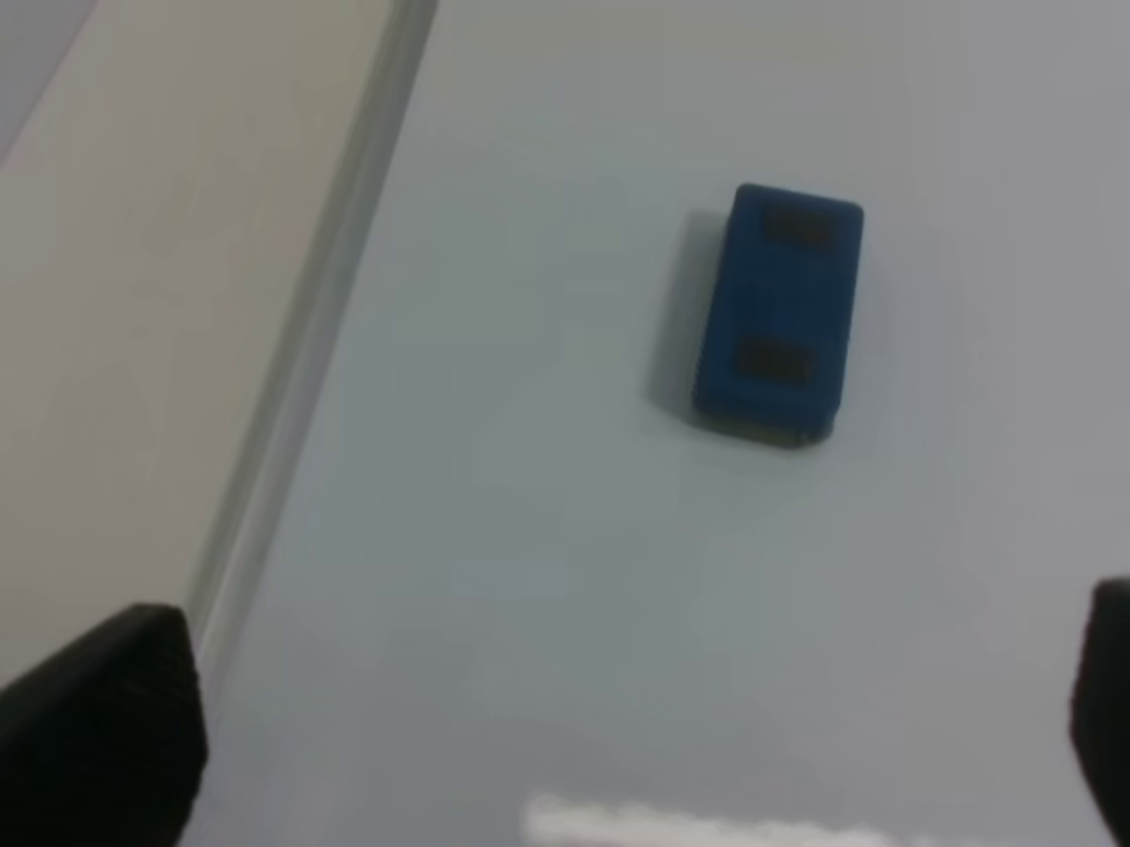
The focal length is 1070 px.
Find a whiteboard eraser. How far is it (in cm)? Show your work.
Pixel: (781, 313)
Edges: (709, 304), (850, 330)
Size in pixels = √((850 - 709)² + (330 - 304)²) = 143 px
True size ≈ 5.3 cm
Distance = focal length × true size / size in pixels = 1070 × 5.3 / 143 = 39.7 cm
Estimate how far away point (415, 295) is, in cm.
43.7
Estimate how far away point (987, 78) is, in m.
0.484
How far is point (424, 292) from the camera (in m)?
0.437
